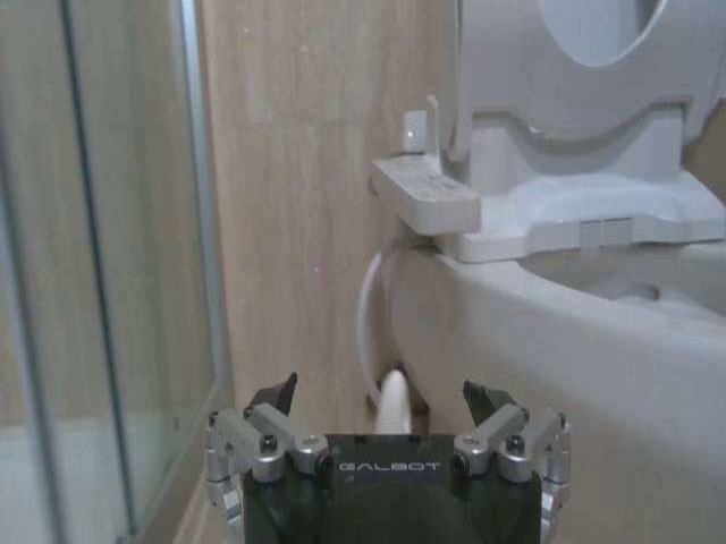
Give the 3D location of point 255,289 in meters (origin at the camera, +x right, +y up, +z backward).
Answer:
(-0.237, -0.022, -0.807)

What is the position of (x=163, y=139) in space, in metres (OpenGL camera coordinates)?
(-0.353, 0.180, -0.648)

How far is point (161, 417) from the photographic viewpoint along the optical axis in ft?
1.951

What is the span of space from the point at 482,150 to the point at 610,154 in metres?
0.199

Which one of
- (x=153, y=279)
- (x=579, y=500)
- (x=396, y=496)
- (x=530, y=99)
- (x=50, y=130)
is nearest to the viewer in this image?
(x=396, y=496)

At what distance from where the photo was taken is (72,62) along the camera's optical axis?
38.3 centimetres

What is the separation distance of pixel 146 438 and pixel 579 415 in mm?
554

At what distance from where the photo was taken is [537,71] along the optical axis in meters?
0.485

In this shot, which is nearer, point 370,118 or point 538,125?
point 538,125

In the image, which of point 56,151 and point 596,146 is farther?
point 596,146

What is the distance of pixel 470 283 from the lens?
0.431 meters

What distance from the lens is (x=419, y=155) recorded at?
0.642 meters

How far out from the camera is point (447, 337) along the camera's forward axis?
48.5 centimetres

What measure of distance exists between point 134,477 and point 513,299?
1.676 ft

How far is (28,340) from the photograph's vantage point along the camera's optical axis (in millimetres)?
345

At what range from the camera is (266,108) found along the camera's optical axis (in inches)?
31.14

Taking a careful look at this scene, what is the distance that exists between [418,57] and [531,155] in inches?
15.64

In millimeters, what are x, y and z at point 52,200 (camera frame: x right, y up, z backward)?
(-307, 56, -363)

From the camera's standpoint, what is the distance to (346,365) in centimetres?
86.2

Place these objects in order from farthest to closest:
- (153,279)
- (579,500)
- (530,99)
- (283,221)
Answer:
(283,221), (153,279), (530,99), (579,500)

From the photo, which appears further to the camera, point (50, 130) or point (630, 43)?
point (630, 43)

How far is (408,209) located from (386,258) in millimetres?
251

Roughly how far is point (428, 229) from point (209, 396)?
646mm
